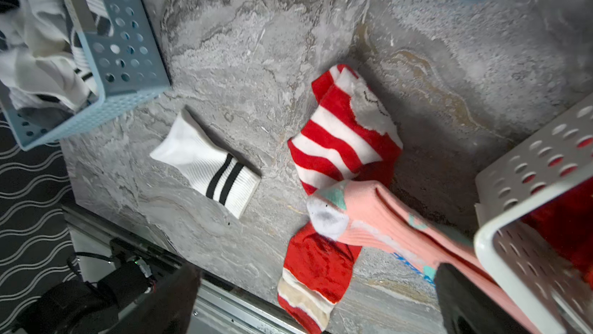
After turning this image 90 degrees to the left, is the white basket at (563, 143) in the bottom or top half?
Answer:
Top
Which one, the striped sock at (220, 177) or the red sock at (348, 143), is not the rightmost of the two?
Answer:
The striped sock
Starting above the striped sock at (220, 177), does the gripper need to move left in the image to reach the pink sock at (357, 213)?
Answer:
No
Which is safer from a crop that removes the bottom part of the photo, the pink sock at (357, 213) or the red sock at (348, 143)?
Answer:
The red sock
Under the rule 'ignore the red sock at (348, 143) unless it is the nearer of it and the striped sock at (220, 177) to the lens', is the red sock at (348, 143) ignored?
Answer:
No
